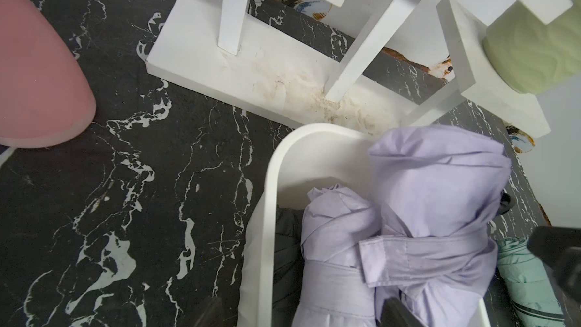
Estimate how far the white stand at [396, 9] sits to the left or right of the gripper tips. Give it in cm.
Right: 9.5 centimeters
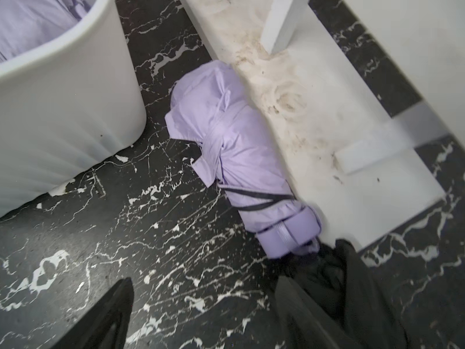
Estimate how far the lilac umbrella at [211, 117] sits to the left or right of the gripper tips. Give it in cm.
Right: 0.3 centimeters
